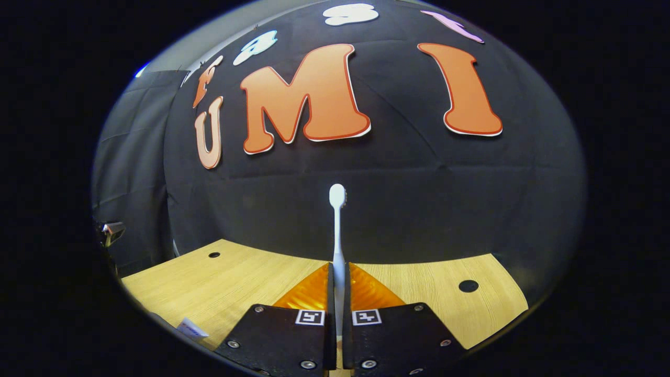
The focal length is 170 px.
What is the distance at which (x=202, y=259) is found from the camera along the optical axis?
0.455 meters

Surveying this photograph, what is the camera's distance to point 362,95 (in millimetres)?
294

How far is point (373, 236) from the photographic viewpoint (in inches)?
15.72

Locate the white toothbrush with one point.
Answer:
(337, 230)

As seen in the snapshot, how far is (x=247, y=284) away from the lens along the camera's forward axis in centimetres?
35.9

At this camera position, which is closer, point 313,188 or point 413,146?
point 413,146

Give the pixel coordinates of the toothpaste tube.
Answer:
[192, 328]

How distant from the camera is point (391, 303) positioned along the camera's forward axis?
7.7 cm

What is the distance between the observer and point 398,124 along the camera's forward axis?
294 millimetres

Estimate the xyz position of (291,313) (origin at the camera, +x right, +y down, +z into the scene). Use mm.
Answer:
(-23, 70, 63)

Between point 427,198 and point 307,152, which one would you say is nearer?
point 427,198

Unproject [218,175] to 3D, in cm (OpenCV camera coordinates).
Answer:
(-44.1, -7.5, 51.7)

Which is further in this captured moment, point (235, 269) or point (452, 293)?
point (235, 269)

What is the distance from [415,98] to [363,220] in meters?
0.334

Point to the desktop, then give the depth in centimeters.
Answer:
[220, 293], 29.0 centimeters

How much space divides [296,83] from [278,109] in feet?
0.294

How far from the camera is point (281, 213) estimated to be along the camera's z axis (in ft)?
1.537

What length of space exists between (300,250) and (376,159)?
38.7 cm

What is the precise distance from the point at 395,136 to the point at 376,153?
59mm

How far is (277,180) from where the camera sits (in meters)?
0.431
